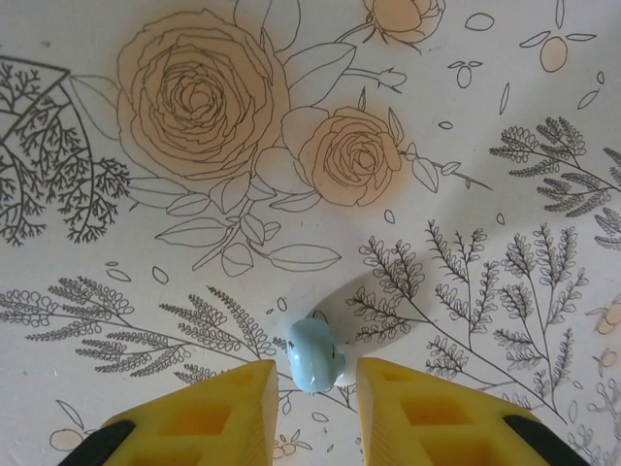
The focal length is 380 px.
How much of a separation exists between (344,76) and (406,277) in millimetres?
61

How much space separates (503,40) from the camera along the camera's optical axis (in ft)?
0.337

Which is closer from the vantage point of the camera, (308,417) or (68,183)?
(68,183)

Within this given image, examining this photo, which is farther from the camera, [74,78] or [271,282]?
[271,282]

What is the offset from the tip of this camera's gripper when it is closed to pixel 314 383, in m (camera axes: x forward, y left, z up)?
(0.012, 0.001, -0.007)

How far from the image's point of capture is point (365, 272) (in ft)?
0.374

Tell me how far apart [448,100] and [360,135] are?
0.089 ft

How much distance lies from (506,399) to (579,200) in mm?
77

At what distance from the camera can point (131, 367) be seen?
10.7cm

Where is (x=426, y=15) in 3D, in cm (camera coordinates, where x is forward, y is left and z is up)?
(9.7, -2.9, 5.6)

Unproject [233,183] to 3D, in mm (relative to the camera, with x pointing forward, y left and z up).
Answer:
(99, 21, 13)

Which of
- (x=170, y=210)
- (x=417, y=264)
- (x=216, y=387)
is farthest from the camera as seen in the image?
(x=417, y=264)

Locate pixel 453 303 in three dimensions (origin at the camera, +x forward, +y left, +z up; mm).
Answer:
(124, -46, -23)

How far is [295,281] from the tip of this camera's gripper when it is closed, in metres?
0.028

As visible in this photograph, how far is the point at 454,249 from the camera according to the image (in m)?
0.118

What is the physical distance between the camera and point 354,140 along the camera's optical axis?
102mm

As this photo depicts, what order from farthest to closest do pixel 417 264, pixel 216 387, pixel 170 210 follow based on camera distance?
1. pixel 417 264
2. pixel 170 210
3. pixel 216 387

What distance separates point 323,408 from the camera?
0.125m

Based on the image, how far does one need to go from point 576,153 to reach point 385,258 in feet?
0.228

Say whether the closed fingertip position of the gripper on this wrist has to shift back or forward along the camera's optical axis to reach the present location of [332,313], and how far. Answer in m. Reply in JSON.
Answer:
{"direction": "forward", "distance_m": 0.022}

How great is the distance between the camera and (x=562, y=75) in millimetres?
109

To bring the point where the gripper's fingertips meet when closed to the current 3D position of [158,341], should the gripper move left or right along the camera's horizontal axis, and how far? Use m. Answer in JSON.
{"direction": "left", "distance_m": 0.045}

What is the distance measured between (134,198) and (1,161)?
1.15 inches

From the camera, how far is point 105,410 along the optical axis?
0.109m

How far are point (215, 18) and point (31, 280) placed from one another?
7.9 cm

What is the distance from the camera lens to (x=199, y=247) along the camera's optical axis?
0.333 feet

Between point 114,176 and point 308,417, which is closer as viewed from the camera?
point 114,176
